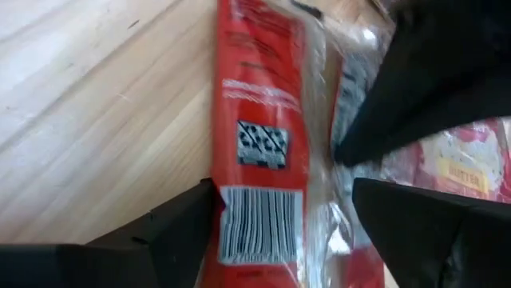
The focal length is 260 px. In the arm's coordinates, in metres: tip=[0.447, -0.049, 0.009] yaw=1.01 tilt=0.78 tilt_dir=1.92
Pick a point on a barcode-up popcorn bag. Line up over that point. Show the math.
Barcode-up popcorn bag: pixel (259, 151)
Spot straight below the gripper: (281, 192)
Error right in the image: about -0.013 m
Error up in the image: about 0.015 m
Image right, in the arm's axes = (cos(yaw), sin(yaw)) = (cos(1.01), sin(1.01)) = (0.532, 0.847)
Image up, in the arm's axes = (-sin(yaw), cos(yaw)) = (-0.847, 0.532)
Move = error right * image right + error up * image up = -0.013 * (0.532, 0.847) + 0.015 * (-0.847, 0.532) = (-0.020, -0.003) m
New position = tip + move = (0.447, -0.049) + (-0.020, -0.003) = (0.427, -0.052) m
Length of the move = sqrt((-0.020)^2 + (-0.003)^2) = 0.02022 m
Already lined up (within 0.02 m)? 0.02022 >= 0.02, so no
